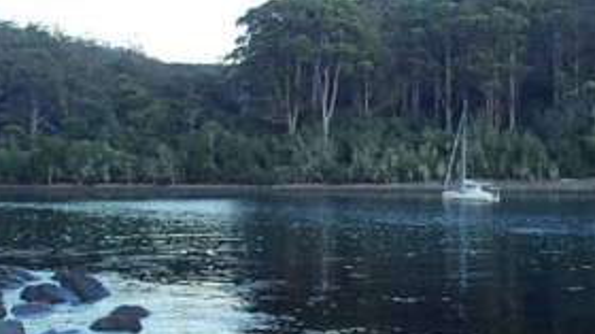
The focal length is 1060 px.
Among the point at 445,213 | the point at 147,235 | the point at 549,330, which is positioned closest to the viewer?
the point at 549,330

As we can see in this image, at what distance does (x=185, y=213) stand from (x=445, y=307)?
4316cm

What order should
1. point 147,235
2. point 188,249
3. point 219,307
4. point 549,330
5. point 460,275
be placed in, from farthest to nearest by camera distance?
point 147,235 → point 188,249 → point 460,275 → point 219,307 → point 549,330

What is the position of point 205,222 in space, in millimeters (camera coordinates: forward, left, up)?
(59970, 5170, -3110)

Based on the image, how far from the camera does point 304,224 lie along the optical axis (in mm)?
56512

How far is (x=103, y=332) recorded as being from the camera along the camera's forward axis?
77.5 ft

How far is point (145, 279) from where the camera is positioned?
33823 mm

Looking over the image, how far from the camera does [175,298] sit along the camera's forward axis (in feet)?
96.0

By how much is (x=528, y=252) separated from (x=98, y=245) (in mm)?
18089

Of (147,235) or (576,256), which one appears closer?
(576,256)

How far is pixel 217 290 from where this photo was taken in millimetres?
30922

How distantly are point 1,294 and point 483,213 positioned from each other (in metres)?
41.2

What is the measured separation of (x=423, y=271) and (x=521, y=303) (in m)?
7.49

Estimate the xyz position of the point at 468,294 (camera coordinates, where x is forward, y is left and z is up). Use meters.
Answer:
(29.08, -4.74, -3.53)

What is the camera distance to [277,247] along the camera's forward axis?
4372cm

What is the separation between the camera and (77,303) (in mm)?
28495

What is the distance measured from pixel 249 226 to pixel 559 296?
29.2 metres

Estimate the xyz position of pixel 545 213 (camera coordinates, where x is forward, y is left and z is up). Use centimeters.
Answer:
(6486, -1536, -291)

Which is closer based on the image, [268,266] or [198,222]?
[268,266]

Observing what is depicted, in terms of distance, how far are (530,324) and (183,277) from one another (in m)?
13.5

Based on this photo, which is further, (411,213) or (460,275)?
(411,213)

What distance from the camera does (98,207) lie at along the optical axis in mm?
76181

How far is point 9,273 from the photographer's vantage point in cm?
3420
